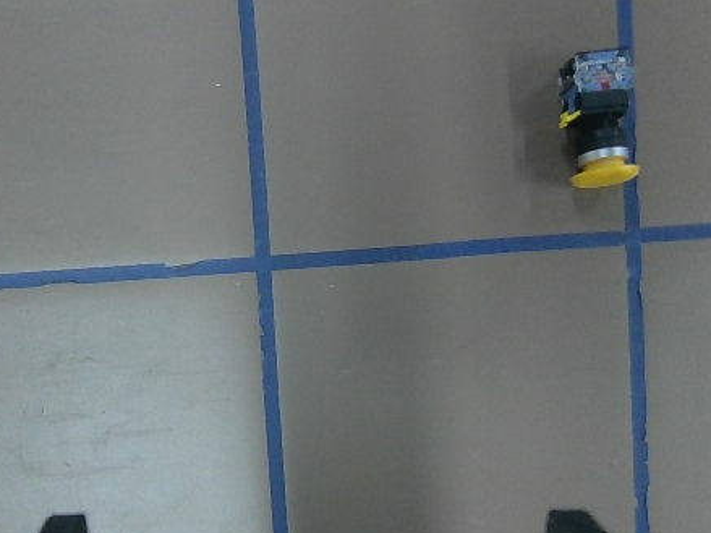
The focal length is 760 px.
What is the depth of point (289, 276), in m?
0.490
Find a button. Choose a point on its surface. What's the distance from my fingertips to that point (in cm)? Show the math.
Where the fingertips would meet: at (315, 529), depth ≈ 15.9 cm
Button: at (596, 119), depth ≈ 45.5 cm
Ahead = object depth − fingertip depth = 45.5 − 15.9 = 29.6 cm
Right of the fingertips ≈ 19.0 cm
Down from the fingertips ≈ -17.5 cm
Straight-line distance = √(ahead² + right² + down²) = √(29.6² + 19.0² + (-17.5)²) = 39.3 cm
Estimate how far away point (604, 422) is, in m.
0.495
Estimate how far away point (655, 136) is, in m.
0.484
